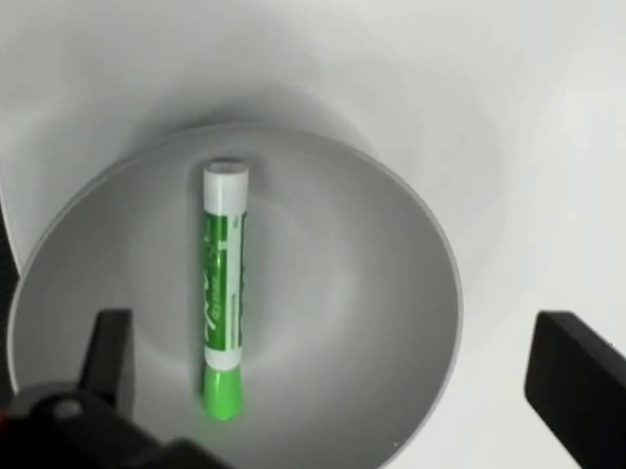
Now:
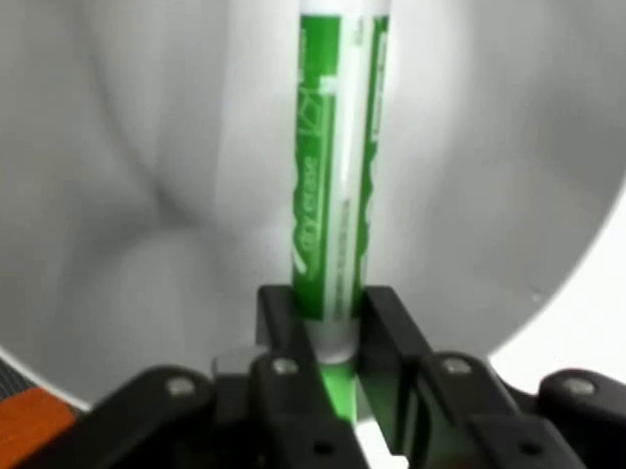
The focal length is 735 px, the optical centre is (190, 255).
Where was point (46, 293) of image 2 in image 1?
hidden
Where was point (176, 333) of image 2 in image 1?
hidden
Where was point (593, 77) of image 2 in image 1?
[428, 317]
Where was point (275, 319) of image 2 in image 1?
on the gripper
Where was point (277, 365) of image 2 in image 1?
on the gripper
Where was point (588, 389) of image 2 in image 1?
on the gripper
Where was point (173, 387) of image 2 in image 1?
on the gripper
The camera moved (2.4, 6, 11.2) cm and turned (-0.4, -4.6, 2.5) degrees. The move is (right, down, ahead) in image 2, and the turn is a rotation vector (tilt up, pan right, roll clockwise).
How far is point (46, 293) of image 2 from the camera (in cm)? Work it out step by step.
Same point in image 1: hidden, so can't triangulate
Estimated depth ≈ 19.6 cm
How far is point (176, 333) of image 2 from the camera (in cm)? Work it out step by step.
Same point in image 1: hidden, so can't triangulate
Estimated depth ≈ 21.6 cm
